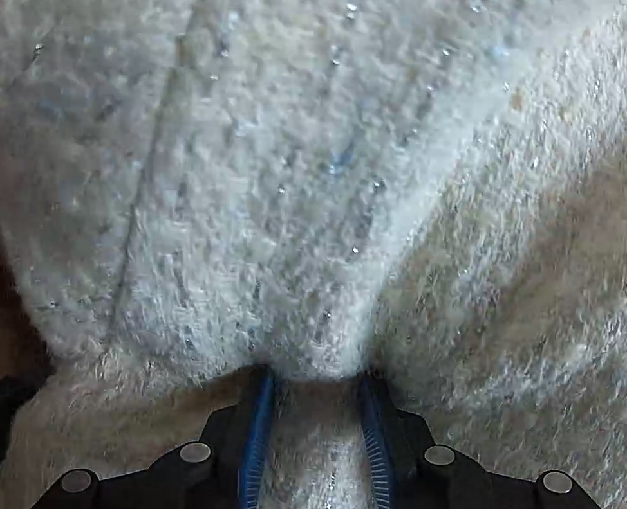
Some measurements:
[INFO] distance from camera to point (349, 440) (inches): 5
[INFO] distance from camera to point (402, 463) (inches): 3
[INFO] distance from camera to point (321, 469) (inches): 5
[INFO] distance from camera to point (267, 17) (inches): 3
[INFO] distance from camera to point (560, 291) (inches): 4
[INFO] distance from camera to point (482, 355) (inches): 5
